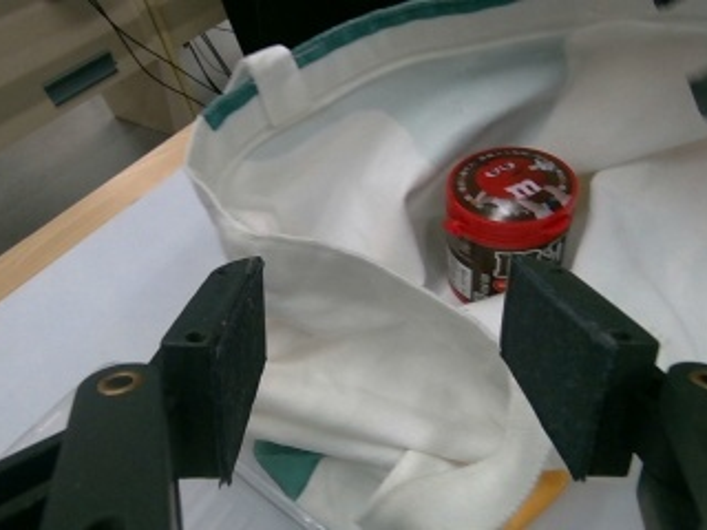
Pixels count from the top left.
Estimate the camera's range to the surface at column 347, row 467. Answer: 8.2 inches
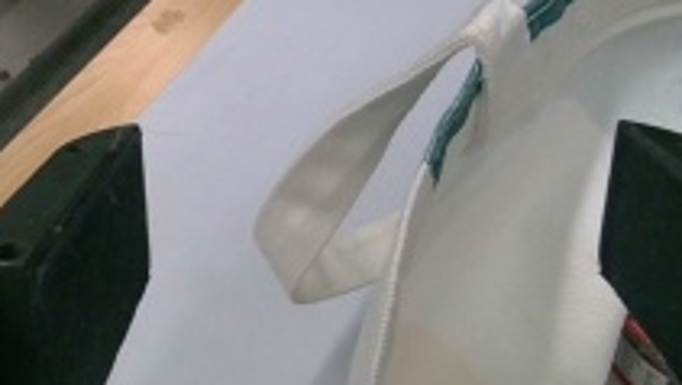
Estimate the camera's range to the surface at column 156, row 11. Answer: 20.0 inches
